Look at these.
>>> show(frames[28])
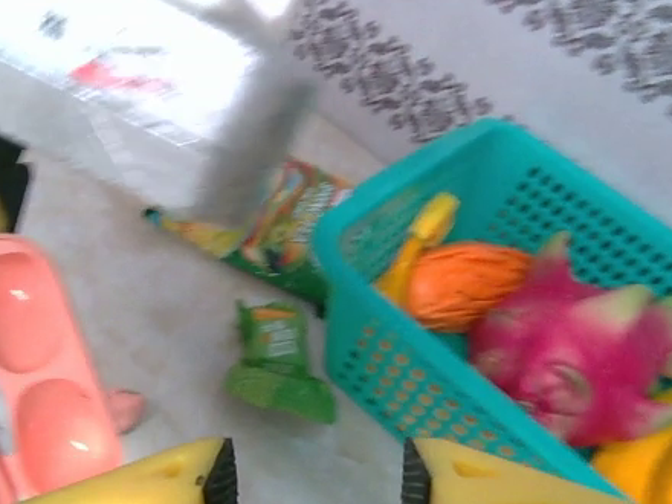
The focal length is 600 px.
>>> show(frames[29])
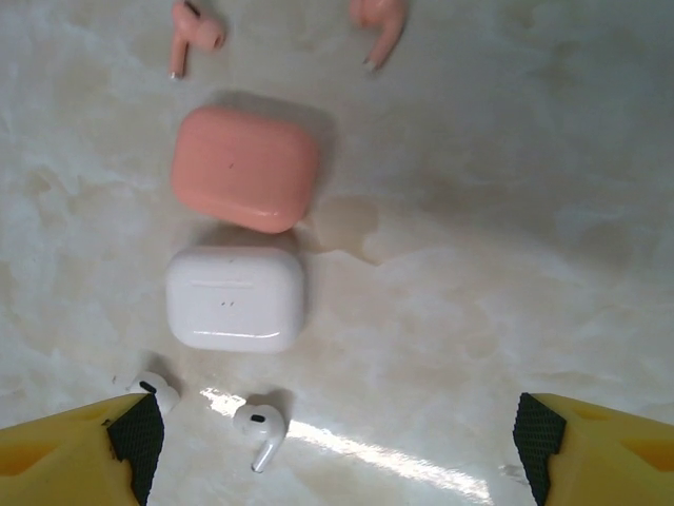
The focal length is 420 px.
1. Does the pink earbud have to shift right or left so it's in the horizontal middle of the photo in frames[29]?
Right.
